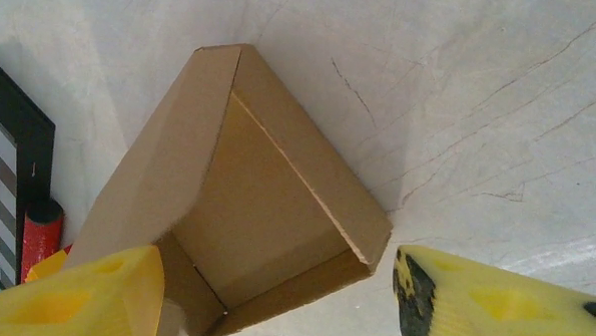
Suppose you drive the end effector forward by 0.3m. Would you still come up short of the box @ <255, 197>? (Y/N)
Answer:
N
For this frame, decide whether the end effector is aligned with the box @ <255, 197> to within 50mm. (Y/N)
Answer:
N
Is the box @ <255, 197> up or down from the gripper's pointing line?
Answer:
down
